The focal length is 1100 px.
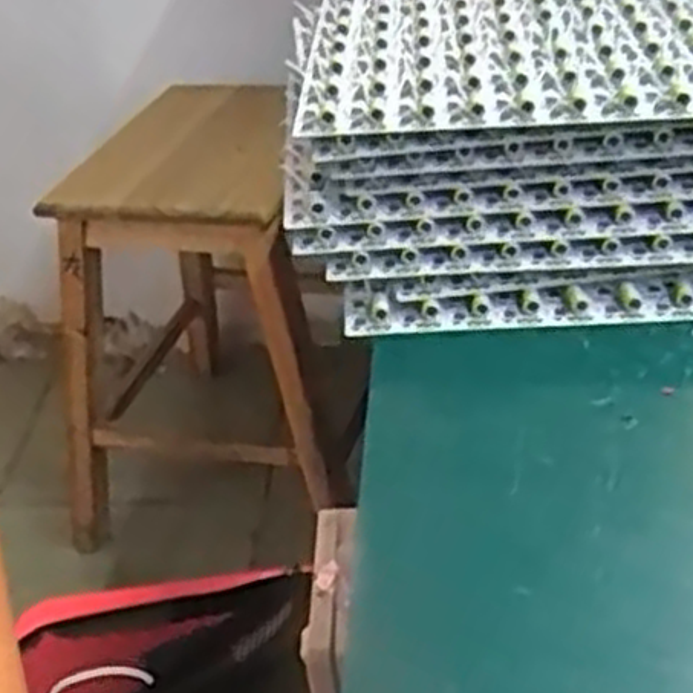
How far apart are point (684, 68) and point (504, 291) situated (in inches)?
5.53

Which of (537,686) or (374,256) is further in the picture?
(374,256)

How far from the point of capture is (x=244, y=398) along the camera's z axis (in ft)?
5.701

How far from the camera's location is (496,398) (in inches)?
17.61

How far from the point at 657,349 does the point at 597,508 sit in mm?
109

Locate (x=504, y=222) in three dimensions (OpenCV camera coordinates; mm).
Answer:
(72, -56, 507)

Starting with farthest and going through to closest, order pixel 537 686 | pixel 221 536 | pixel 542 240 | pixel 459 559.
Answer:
pixel 221 536, pixel 542 240, pixel 459 559, pixel 537 686

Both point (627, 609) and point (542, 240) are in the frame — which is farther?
point (542, 240)

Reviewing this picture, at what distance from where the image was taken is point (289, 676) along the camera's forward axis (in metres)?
0.707

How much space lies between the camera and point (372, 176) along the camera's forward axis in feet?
1.678

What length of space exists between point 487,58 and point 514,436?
224 mm

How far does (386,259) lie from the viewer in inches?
19.93

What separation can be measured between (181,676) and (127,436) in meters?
0.637

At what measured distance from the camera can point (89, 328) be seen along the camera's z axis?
125.1 centimetres

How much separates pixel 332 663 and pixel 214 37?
1.241 meters

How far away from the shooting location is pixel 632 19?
59.4 centimetres

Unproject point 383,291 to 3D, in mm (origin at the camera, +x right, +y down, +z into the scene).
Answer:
(17, -25, 505)

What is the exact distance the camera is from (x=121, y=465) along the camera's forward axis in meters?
1.500

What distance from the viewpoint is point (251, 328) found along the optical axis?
171.4 centimetres

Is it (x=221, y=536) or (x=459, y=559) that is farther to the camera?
(x=221, y=536)

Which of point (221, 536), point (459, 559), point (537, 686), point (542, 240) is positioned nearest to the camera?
point (537, 686)

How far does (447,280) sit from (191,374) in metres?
1.313

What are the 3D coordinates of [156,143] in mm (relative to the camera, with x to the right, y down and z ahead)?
(-213, -227, 1232)
